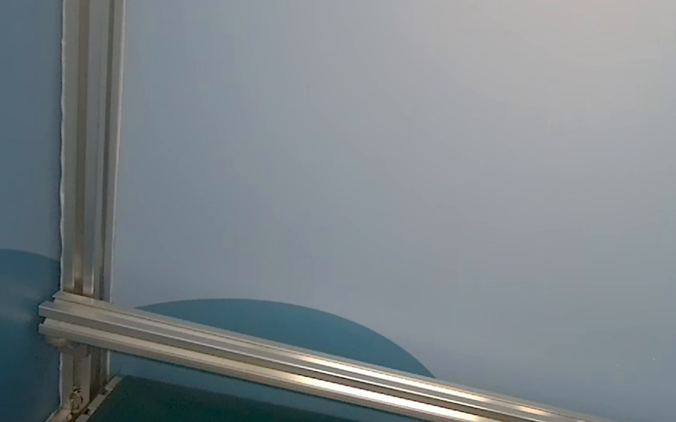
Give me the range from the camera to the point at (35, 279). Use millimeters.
It's about 521 millimeters away.

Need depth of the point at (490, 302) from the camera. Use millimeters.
523 millimeters or so.

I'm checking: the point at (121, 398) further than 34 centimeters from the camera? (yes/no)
yes

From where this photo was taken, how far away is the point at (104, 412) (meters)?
It's about 0.552 meters away.

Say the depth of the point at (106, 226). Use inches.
I'd estimate 21.7 inches.

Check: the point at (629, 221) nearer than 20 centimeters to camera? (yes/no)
no

